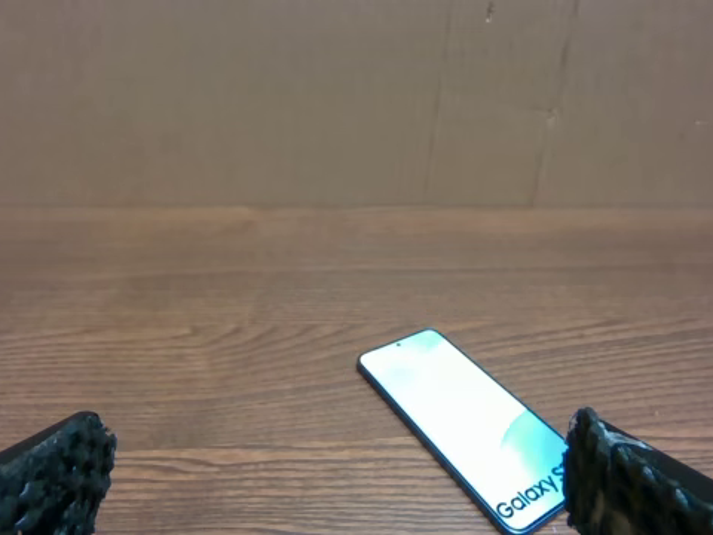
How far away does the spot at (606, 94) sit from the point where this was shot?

approx. 59.3 cm

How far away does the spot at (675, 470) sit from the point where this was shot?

approx. 7.6 cm

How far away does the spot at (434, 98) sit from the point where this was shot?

approx. 57.7 cm

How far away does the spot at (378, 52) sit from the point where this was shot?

approx. 54.6 cm

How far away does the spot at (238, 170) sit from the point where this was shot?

approx. 59.6 cm

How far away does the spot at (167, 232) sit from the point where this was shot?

approx. 54.2 cm

